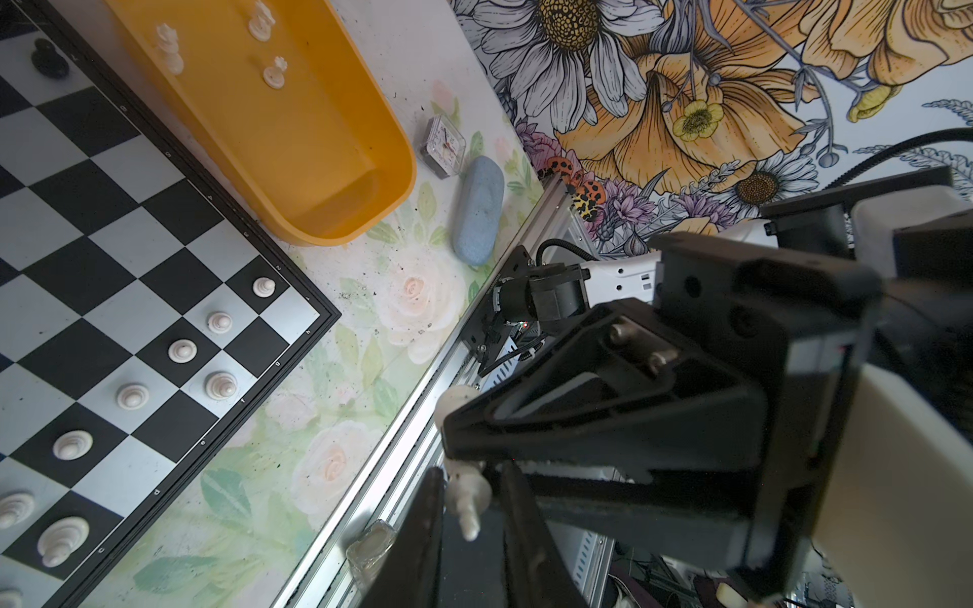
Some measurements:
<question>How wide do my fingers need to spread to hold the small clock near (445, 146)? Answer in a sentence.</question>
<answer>The width of the small clock near (445, 146) is 60 mm.</answer>
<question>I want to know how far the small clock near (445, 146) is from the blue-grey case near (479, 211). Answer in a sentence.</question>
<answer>The vector from the small clock near (445, 146) to the blue-grey case near (479, 211) has a length of 91 mm.</answer>
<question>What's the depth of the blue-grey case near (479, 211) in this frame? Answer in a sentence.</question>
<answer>The blue-grey case near (479, 211) sits 472 mm from the camera.</answer>
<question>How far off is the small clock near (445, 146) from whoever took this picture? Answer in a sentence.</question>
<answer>The small clock near (445, 146) lies at roughly 457 mm from the camera.</answer>
